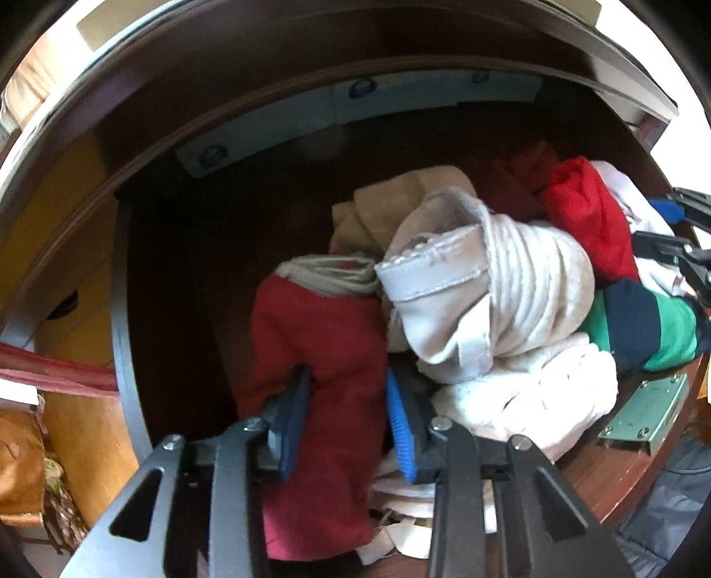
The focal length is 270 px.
1. I need to know: is the surface at (499, 311) nearer the camera than the surface at (425, 129) is?
Yes.
2. need distance the surface at (461, 453) to the surface at (456, 119)
In centimeters, please.
~25.1 cm.
3. Camera distance of the surface at (519, 404), in centimeters?
~12.6 cm.
4. How far is the surface at (425, 129) away from the surface at (519, 404), in centimeters?
~21.6 cm.
5. Is the surface at (466, 280) nearer to the camera than the surface at (461, 453), or the other way round?
The surface at (461, 453).
6. Quick one: the surface at (456, 119) nearer the lens than the surface at (498, 291)?
No.
